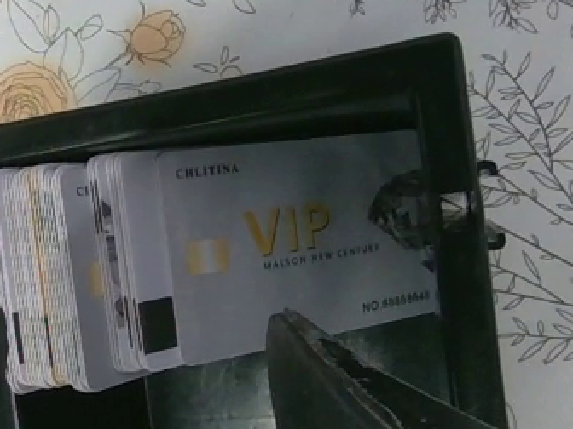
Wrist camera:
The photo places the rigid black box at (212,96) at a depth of 16.3 cm.
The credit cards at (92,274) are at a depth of 17.0 cm.
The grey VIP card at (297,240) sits 20.1 cm from the camera.
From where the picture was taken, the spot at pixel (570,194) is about 22.5 cm away.
